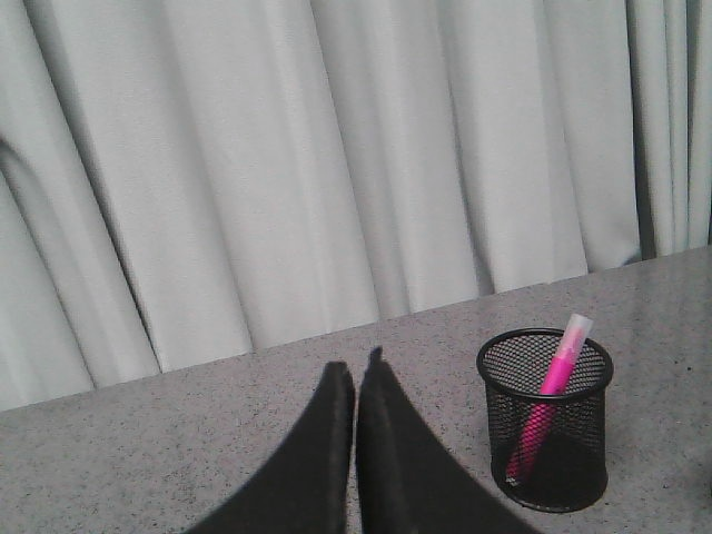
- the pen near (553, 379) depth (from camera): 390 millimeters
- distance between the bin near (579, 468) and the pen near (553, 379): 59 millimeters
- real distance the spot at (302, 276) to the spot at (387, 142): 188 millimeters
